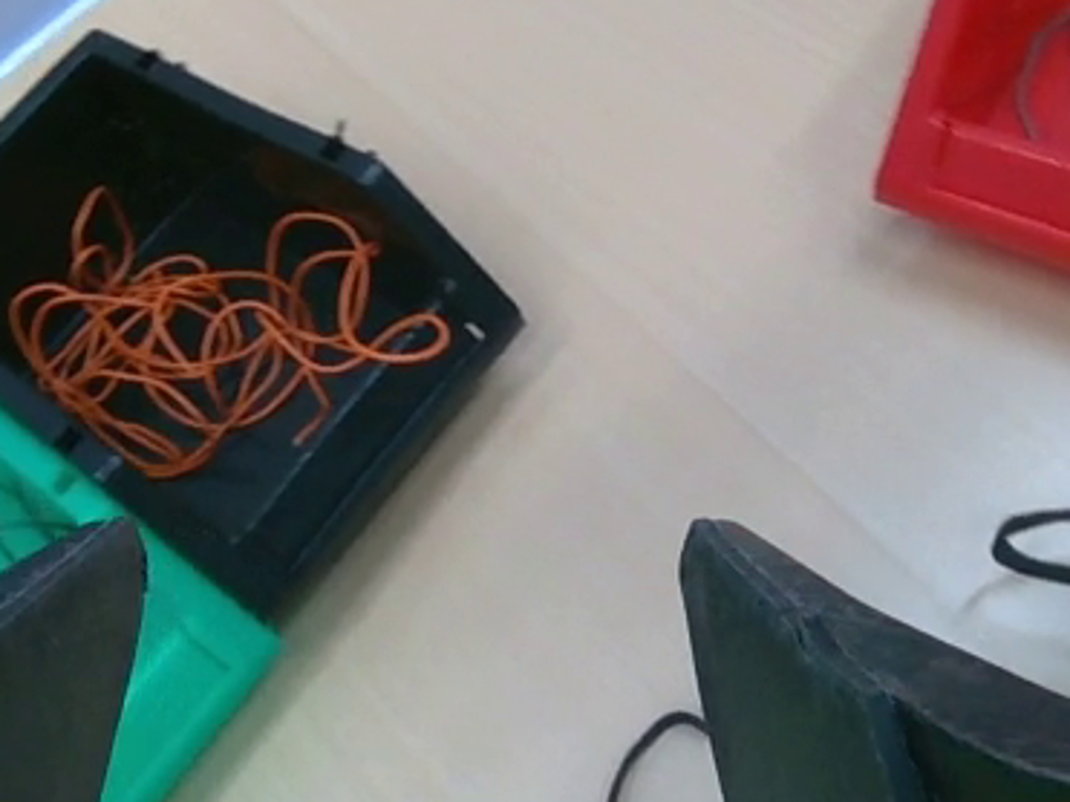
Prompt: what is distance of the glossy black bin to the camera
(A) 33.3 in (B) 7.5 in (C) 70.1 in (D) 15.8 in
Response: D

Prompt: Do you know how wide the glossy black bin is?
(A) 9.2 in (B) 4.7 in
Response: B

